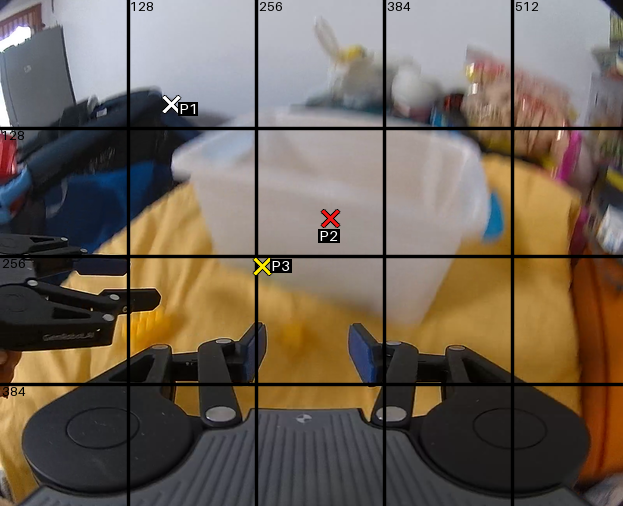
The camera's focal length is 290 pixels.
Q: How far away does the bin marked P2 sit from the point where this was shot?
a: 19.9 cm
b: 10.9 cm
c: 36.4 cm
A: a
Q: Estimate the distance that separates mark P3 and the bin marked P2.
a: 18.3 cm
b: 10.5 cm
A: b
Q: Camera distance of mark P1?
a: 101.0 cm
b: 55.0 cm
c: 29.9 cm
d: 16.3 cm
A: b
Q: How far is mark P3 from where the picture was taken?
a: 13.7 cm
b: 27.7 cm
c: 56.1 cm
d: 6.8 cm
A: b
